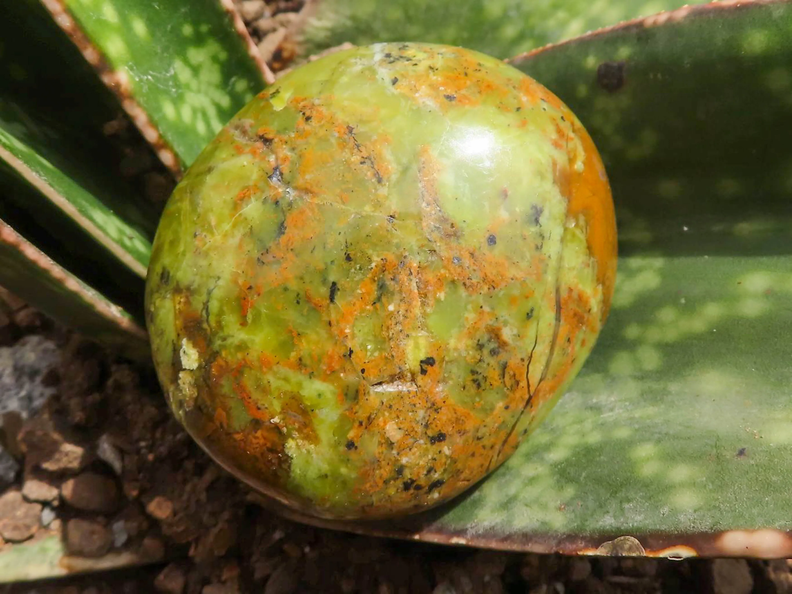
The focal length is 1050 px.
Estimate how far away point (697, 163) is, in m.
0.160
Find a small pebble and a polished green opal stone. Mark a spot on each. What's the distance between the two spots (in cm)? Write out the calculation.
Small pebble: at (91, 493), depth ≈ 17.2 cm
Polished green opal stone: at (381, 278), depth ≈ 13.3 cm
Offset across the image ≈ 5.9 cm
Depth offset = 17.2 − 13.3 = 3.9 cm
Total distance = √(offset across the image² + depth offset²) = √(5.9² + 3.9²) = 7.1 cm
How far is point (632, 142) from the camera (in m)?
0.162
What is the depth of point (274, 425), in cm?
13.5
